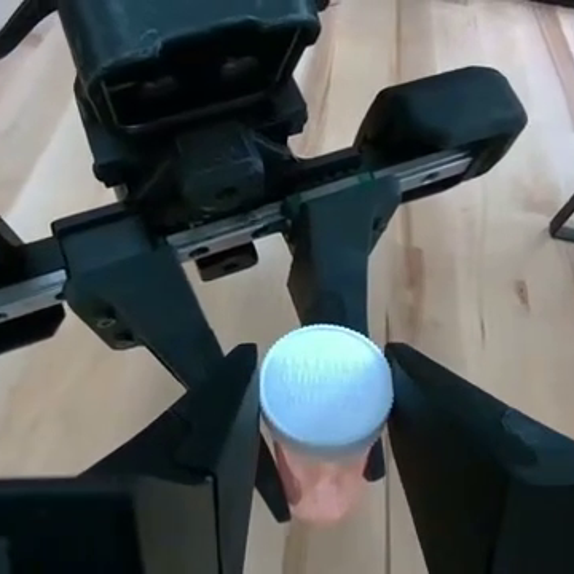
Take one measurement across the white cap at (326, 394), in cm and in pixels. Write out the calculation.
Actual span: about 2.5 cm
Edges: (326, 326), (326, 455)
Apparent span = 455 - 326 = 129 px
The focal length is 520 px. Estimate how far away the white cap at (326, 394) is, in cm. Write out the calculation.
Distance = focal length * actual span / apparent span = 520 * 2.5 / 129 = 10.1 cm
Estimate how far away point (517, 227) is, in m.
0.344
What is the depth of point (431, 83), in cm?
15.2
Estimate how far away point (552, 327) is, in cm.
30.2
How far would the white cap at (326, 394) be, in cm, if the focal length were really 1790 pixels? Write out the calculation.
Distance = focal length * actual span / apparent span = 1790 * 2.5 / 129 = 34.7 cm
